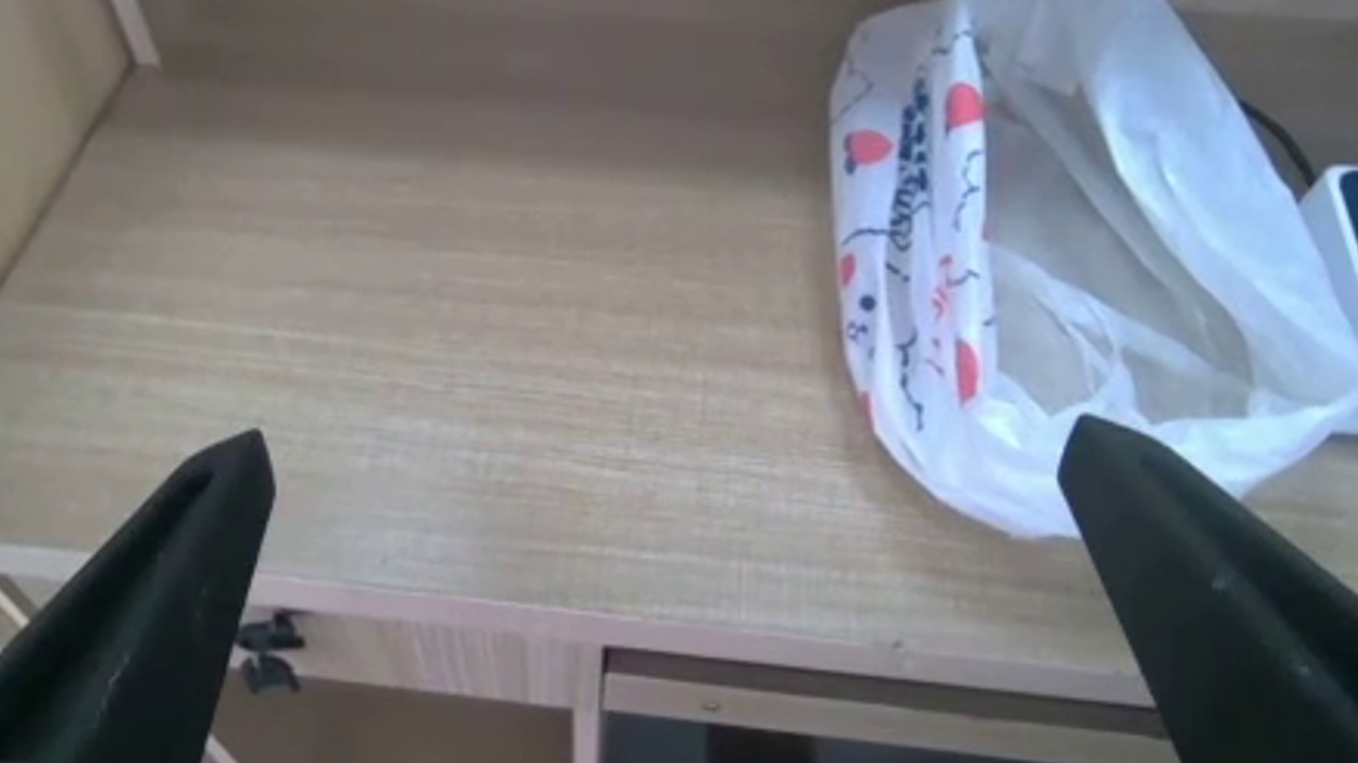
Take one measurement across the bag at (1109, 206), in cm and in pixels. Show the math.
Actual size ~ 20.5 cm
Edges: (842, 332), (1258, 137)
Size in the image = sqrt((1258 - 842)**2 + (332 - 137)**2) = 459 px
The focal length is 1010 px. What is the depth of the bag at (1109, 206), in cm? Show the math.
Distance = focal length * actual size / size in the image = 1010 * 20.5 / 459 = 45.1 cm
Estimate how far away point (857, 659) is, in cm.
41.2
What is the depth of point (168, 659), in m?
0.097
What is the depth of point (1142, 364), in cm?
44.9
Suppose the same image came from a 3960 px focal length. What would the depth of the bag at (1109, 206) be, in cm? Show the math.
Distance = focal length * actual size / size in the image = 3960 * 20.5 / 459 = 176.9 cm
